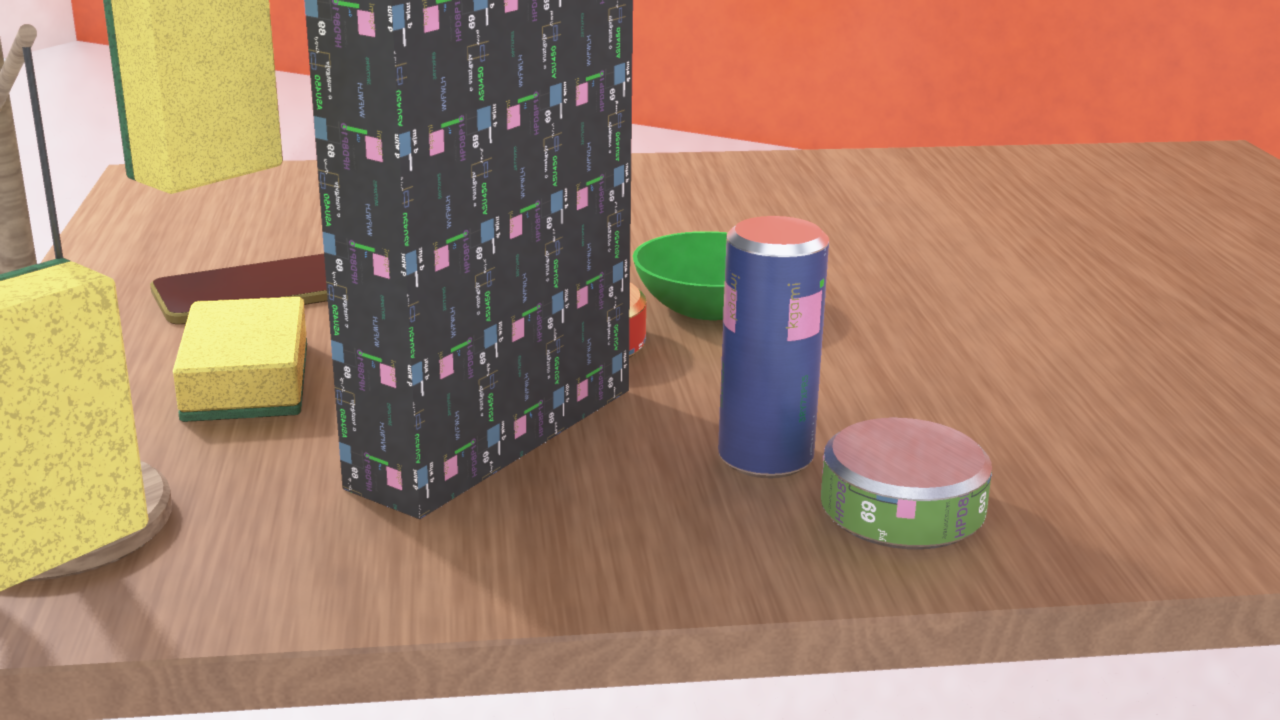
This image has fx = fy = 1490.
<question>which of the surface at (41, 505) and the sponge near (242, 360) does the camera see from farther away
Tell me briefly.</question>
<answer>My answer is the sponge near (242, 360).</answer>
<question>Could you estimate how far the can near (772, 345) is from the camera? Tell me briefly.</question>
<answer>Looks like 768mm.</answer>
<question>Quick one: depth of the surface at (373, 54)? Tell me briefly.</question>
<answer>The depth is 668mm.</answer>
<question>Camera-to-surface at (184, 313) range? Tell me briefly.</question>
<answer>984mm, roughly.</answer>
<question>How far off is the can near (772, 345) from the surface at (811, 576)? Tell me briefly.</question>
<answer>They're about 124mm apart.</answer>
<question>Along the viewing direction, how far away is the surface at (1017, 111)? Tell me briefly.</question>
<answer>3655mm or so.</answer>
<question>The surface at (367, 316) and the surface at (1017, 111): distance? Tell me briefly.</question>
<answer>It's about 3168mm.</answer>
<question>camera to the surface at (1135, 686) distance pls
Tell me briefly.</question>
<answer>Around 1826mm.</answer>
